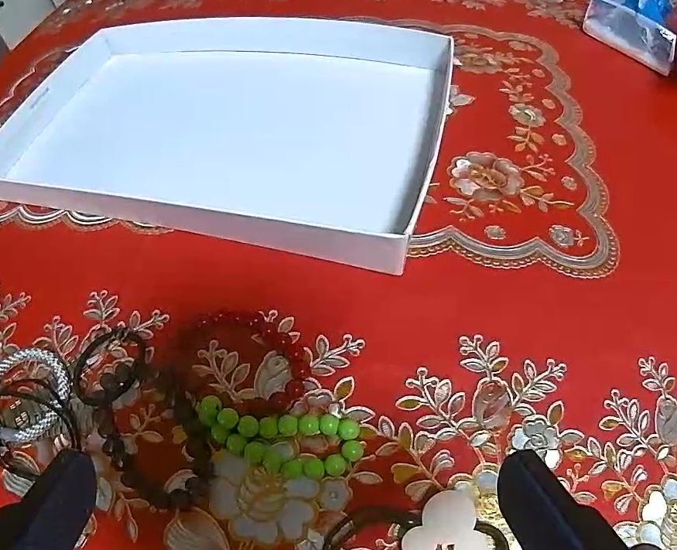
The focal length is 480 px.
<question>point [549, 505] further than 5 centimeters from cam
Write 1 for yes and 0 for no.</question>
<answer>1</answer>
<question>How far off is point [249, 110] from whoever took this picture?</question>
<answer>About 33.2 centimeters</answer>
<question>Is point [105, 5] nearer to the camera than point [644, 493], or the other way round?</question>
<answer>Point [644, 493]</answer>
